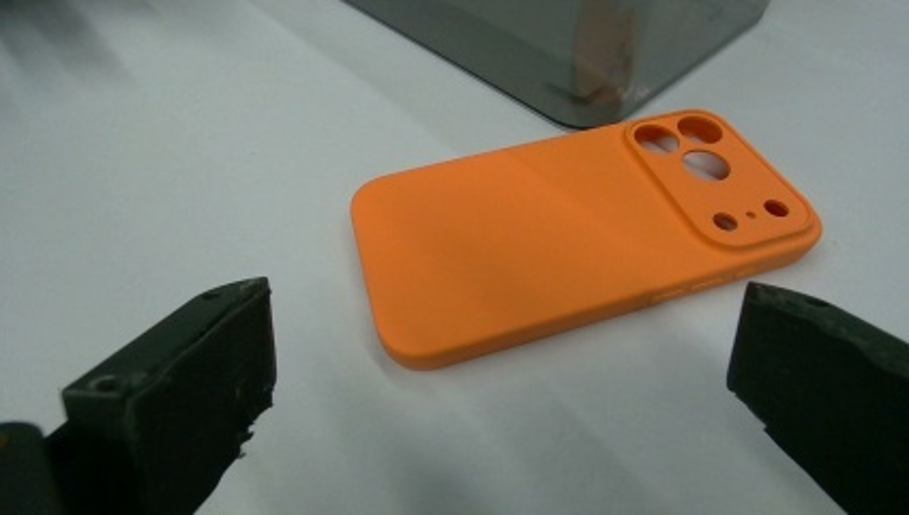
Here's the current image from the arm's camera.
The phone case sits 150 millimeters from the camera.
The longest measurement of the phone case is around 148 millimeters.
